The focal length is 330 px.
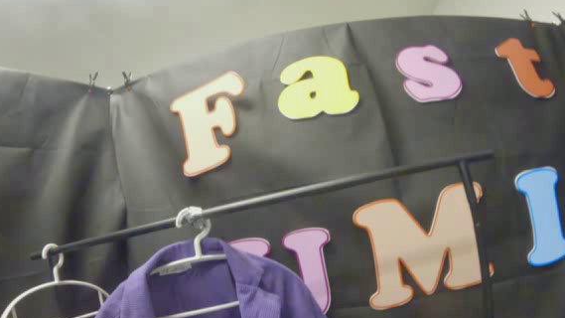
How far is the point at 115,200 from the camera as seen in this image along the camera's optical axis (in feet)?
2.830

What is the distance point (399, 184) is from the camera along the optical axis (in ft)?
2.499

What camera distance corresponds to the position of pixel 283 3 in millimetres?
1393

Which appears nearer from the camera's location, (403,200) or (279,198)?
(279,198)

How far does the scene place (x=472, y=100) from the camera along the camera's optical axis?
0.816 meters

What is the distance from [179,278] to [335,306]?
452 millimetres

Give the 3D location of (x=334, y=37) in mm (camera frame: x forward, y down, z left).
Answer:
(1019, -486, -172)

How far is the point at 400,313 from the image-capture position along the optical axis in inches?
26.06

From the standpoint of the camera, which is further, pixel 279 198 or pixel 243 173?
pixel 243 173

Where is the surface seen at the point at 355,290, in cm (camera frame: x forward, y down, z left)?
(70.6, 36.2, -18.6)

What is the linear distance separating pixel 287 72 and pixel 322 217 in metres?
0.531

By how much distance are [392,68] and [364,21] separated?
0.265 meters

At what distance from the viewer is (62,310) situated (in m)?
0.614

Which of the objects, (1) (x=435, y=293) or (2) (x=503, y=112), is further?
(2) (x=503, y=112)

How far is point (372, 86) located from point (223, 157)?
493mm

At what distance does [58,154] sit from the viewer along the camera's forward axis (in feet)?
2.452

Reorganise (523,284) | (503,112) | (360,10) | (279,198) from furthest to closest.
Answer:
(360,10)
(503,112)
(523,284)
(279,198)

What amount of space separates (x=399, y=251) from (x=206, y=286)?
48.4 centimetres

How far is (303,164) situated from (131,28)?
1239mm

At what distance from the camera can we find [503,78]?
2.694 feet

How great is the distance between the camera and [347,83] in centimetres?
91.6

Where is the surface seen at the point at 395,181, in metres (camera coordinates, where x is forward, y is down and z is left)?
(0.766, 0.055, -0.285)

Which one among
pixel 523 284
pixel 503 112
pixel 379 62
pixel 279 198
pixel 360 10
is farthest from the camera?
pixel 360 10
